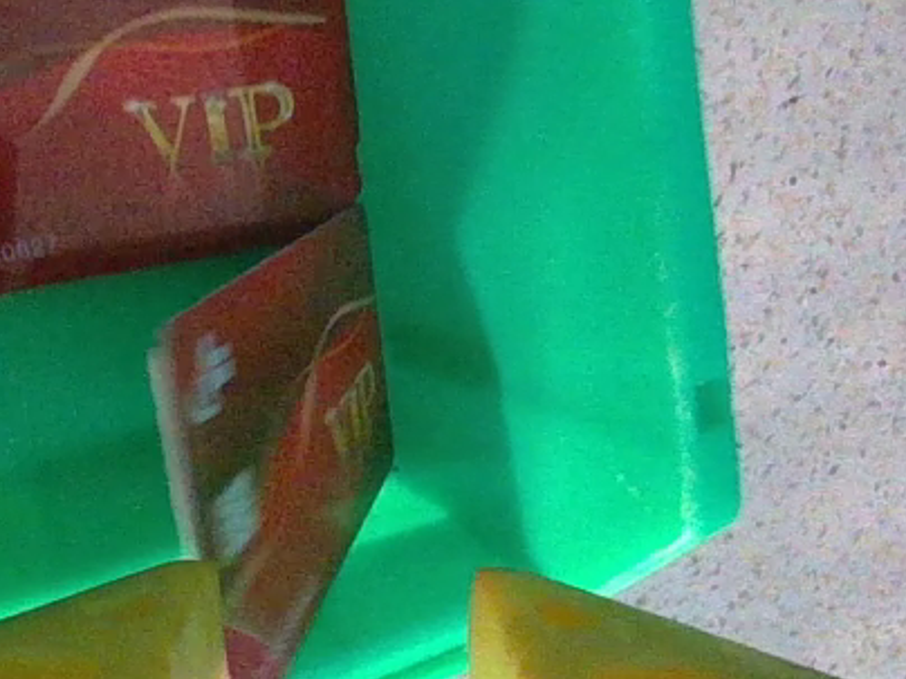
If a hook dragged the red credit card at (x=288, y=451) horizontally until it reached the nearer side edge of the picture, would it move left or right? left
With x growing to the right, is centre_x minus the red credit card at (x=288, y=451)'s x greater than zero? yes
